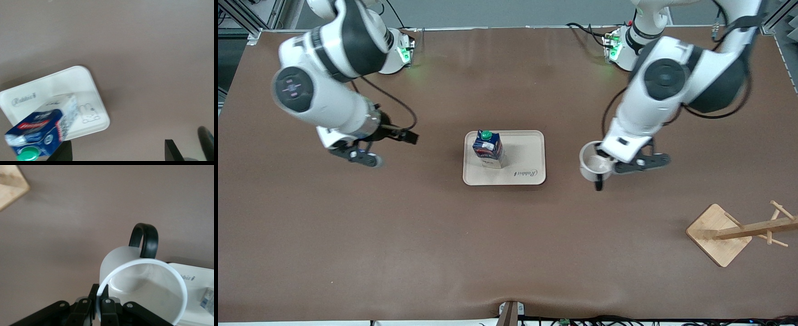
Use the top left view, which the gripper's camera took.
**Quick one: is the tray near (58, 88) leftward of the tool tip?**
Yes.

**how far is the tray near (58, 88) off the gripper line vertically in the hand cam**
Up: 1.3 cm.

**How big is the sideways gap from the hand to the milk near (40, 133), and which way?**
Left: 15.1 cm.

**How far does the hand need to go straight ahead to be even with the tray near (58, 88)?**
Approx. 30.3 cm.

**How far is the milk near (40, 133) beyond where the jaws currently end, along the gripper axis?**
Approx. 12.2 cm.

